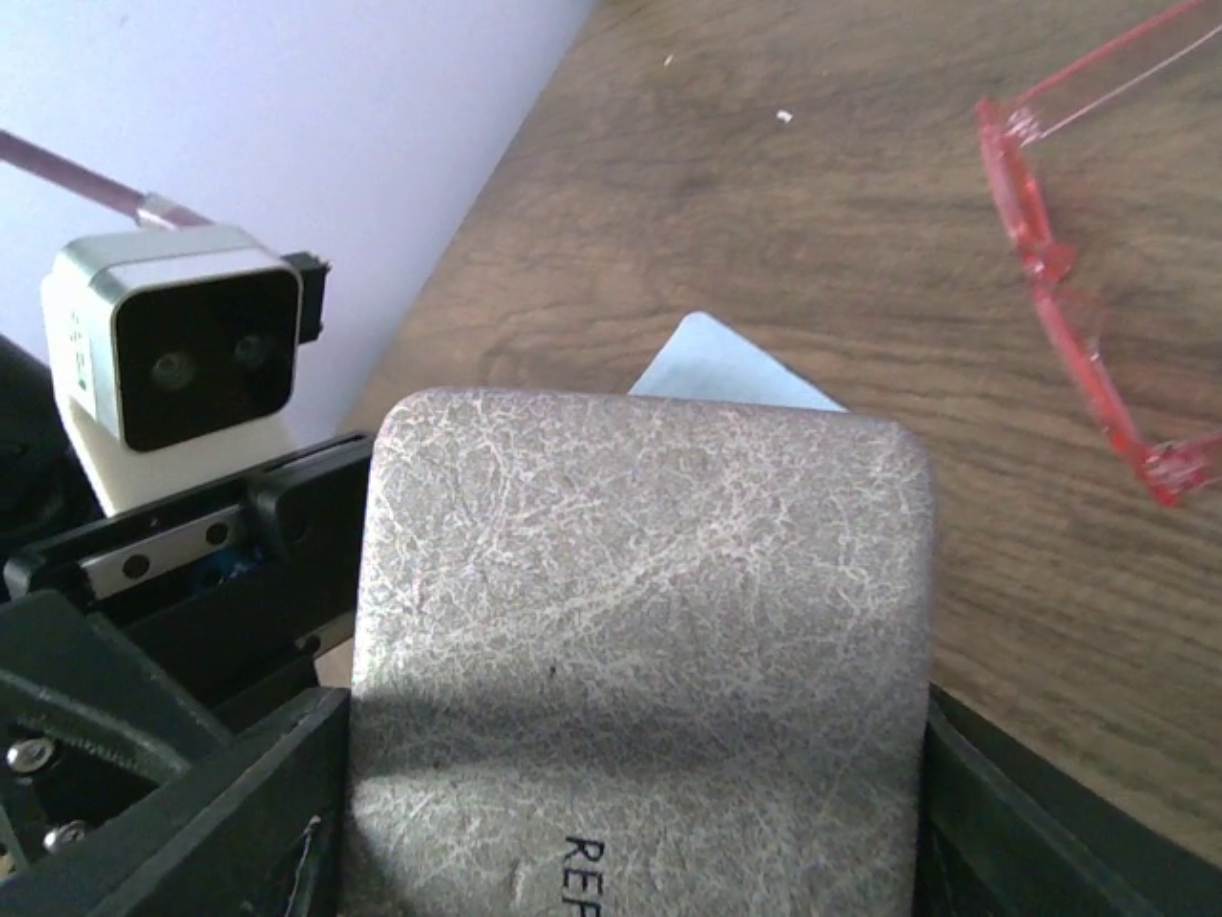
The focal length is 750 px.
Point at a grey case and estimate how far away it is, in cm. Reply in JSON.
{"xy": [642, 669], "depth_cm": 8.1}
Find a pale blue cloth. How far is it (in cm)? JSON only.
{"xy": [707, 362], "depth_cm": 35.9}
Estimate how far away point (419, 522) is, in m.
0.086
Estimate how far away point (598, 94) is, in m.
0.615
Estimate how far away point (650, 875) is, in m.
0.079
